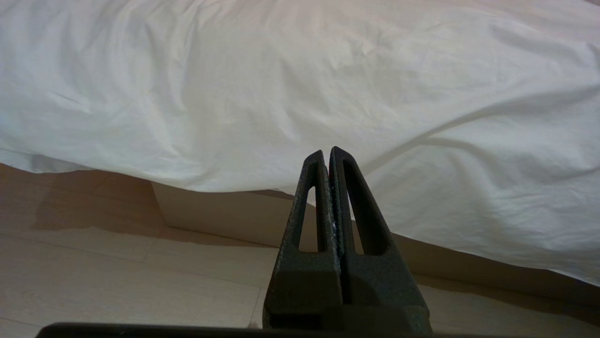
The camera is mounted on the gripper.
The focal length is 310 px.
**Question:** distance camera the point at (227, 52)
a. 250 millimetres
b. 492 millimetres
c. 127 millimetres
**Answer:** b

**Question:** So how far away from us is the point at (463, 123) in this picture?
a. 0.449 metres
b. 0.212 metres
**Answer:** a

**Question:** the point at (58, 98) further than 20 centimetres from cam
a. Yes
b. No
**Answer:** a

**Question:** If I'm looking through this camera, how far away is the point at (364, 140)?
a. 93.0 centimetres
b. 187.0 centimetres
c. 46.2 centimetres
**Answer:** c

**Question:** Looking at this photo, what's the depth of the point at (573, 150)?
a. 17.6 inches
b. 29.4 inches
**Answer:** a

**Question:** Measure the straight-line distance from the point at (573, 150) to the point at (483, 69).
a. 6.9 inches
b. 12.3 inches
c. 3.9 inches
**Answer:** a

